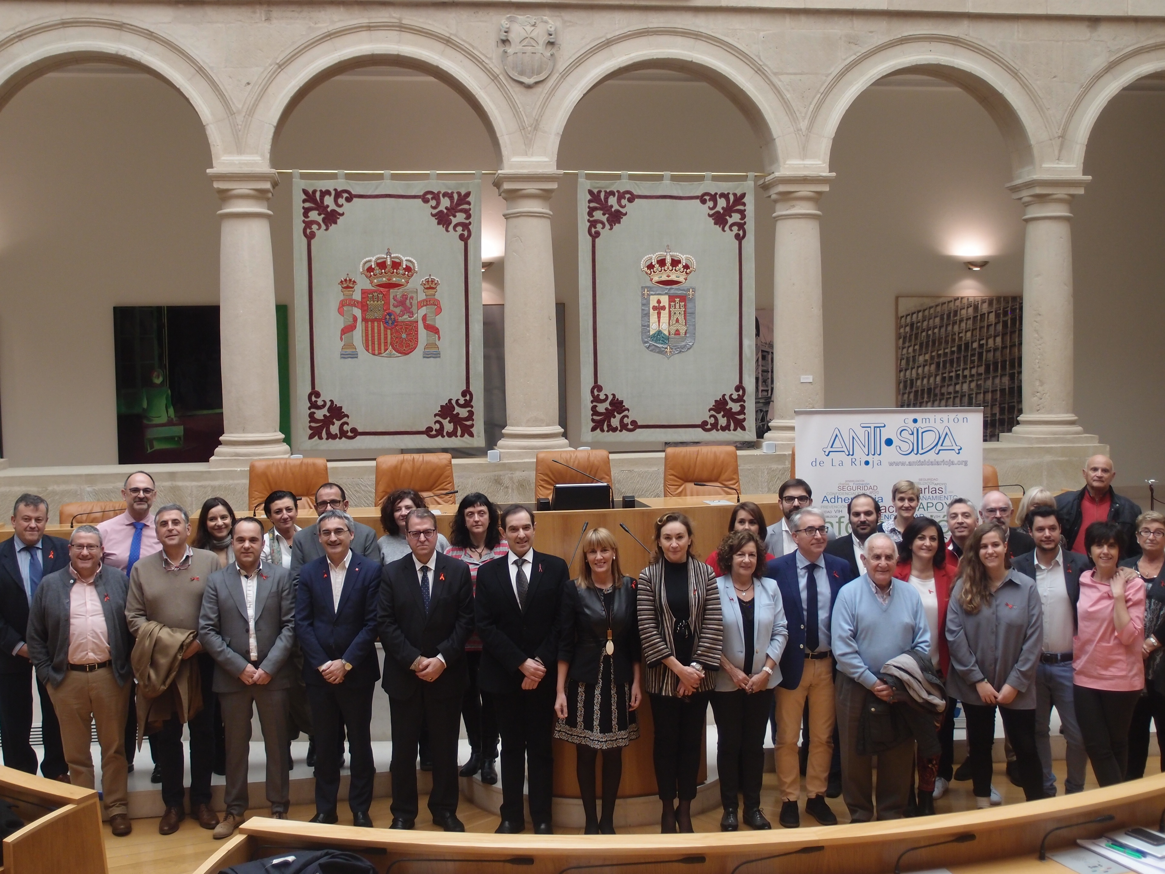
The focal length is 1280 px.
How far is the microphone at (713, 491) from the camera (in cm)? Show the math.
Edge pixels: (693, 486), (740, 494)
True size across the line of sight: about 32.7 cm
Size in the image = sqrt((740 - 693)^2 + (494 - 486)^2) = 48 px
Depth = focal length * true size / size in the image = 1280 * 32.7 / 48 = 872.0 cm
